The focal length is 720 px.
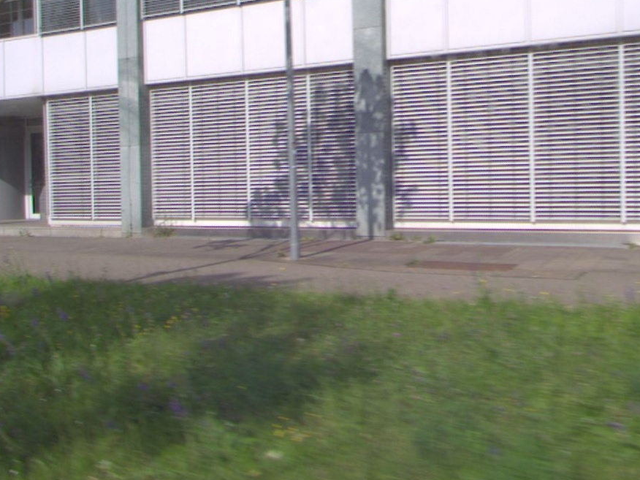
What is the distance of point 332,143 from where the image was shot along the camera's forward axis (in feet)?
41.8

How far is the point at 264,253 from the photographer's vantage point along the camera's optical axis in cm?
1073

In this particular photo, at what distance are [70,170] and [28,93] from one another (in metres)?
1.96

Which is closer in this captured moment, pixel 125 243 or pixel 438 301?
pixel 438 301

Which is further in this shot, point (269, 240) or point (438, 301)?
point (269, 240)

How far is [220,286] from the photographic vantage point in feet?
22.9

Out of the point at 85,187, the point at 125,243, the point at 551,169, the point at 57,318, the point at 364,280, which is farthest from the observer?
the point at 85,187

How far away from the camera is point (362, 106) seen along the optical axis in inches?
474

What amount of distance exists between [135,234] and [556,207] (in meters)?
8.31

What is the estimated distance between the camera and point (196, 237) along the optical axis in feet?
44.2

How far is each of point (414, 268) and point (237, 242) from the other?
4.59 meters

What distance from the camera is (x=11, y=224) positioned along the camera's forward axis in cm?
1697

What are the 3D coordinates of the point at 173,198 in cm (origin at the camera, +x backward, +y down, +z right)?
(-1459, -82, -290)

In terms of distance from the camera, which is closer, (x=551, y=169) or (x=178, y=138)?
(x=551, y=169)

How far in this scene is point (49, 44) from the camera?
16.0m

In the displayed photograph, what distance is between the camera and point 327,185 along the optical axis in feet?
42.0

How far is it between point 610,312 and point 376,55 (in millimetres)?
7675

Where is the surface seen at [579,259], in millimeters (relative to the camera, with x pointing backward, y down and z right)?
(-8886, 239, 3291)

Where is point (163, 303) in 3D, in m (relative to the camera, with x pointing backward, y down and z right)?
(-6.64, 0.54, -1.40)

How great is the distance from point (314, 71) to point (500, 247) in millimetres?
4920

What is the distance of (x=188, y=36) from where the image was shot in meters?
14.0

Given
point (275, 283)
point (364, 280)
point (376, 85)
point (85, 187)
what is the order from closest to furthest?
point (364, 280), point (275, 283), point (376, 85), point (85, 187)

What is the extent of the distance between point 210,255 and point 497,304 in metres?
5.98
